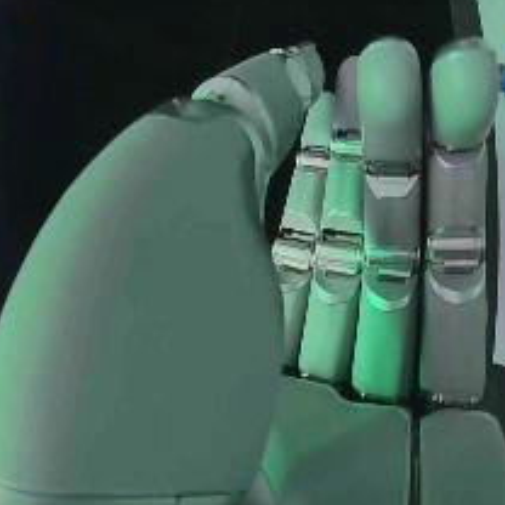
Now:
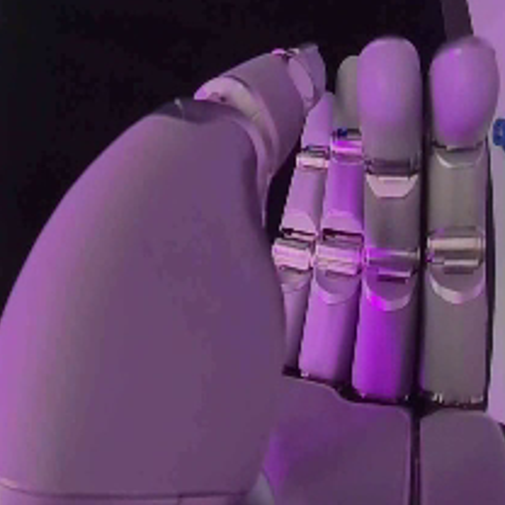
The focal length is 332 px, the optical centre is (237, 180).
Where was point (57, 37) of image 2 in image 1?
[60, 13]
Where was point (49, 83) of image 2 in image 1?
[54, 59]
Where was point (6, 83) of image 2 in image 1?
[10, 62]
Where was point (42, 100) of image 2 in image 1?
[47, 76]
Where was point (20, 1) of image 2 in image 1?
out of view
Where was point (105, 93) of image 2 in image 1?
[110, 65]
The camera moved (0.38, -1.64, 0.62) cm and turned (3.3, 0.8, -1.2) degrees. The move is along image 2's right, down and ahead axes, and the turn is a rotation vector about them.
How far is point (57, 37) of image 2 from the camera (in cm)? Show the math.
Same point in image 1: (60, 13)
Lens distortion: too large to triangulate
Estimated depth ≈ 75.8 cm
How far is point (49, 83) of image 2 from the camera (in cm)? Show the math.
Same point in image 1: (54, 59)
Lens distortion: too large to triangulate
Estimated depth ≈ 74.2 cm
